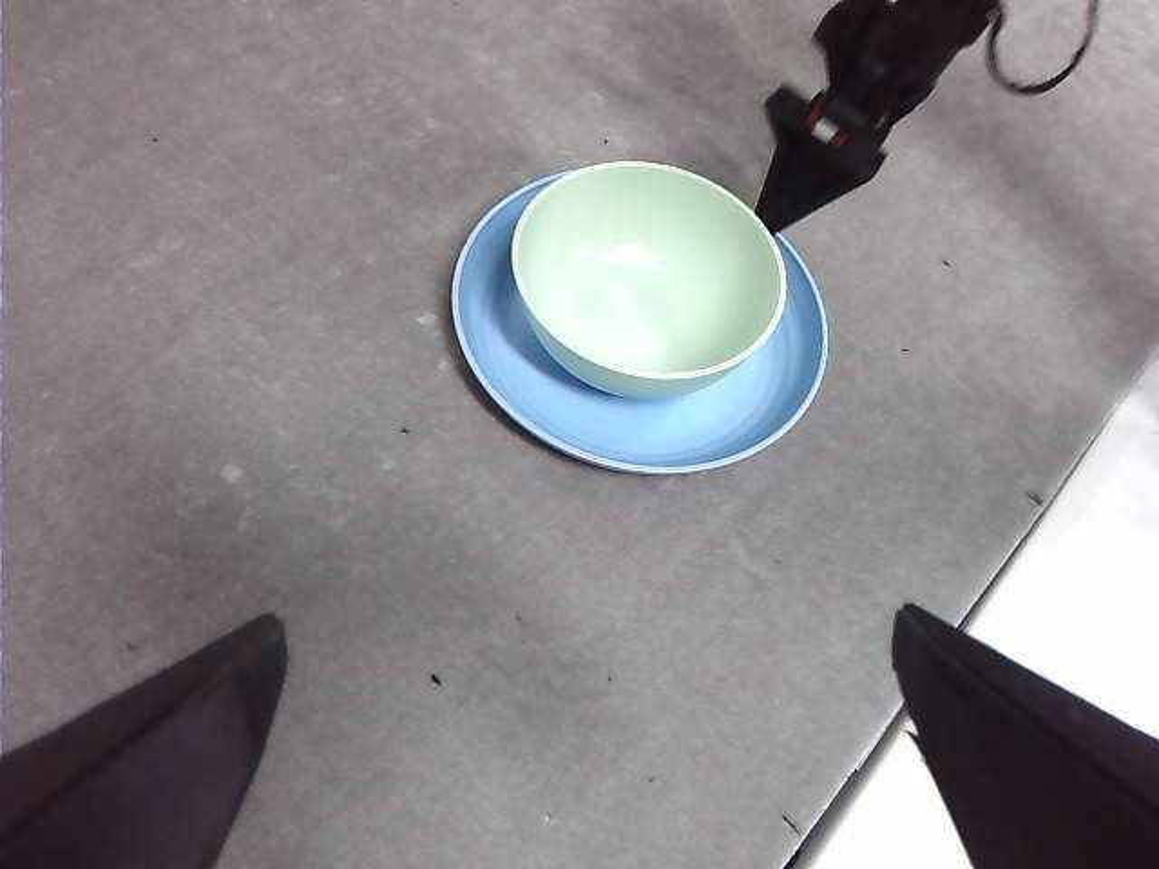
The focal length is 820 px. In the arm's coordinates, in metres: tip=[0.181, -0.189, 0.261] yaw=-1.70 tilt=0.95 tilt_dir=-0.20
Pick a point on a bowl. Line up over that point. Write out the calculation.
Bowl: at (649, 276)
Going straight down, the gripper lands at: (538, 852)
Offset right in the picture ≈ 0.052 m
Offset up in the picture ≈ 0.290 m
Picture right, in the arm's axes = (cos(yaw), sin(yaw)) = (cos(-1.70), sin(-1.70)) = (-0.129, -0.992)
Picture up, in the arm's axes = (-sin(yaw), cos(yaw)) = (0.992, -0.129)
Move = offset right × picture right + offset up × picture up = 0.052 × (-0.129, -0.992) + 0.290 × (0.992, -0.129) = (0.281, -0.089) m
Goal = tip + move = (0.181, -0.189) + (0.281, -0.089) = (0.462, -0.278) m
Distance to move = √(0.281² + (-0.089)²) = 0.295 m
Lined up already (within 0.02 m)? 0.295 ≥ 0.02, so no
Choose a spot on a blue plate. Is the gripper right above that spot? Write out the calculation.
Blue plate: at (714, 426)
Going straight down, the gripper lands at: (538, 852)
Offset right in the picture ≈ 0.084 m
Offset up in the picture ≈ 0.195 m
Picture right, in the arm's axes = (cos(yaw), sin(yaw)) = (cos(-1.70), sin(-1.70)) = (-0.129, -0.992)
Picture up, in the arm's axes = (-sin(yaw), cos(yaw)) = (0.992, -0.129)
Move = offset right × picture right + offset up × picture up = 0.084 × (-0.129, -0.992) + 0.195 × (0.992, -0.129) = (0.183, -0.108) m
Goal = tip + move = (0.181, -0.189) + (0.183, -0.108) = (0.364, -0.297) m
Distance to move = √(0.183² + (-0.108)²) = 0.212 m
Lined up (within 0.02 m)? 0.212 ≥ 0.02, so no
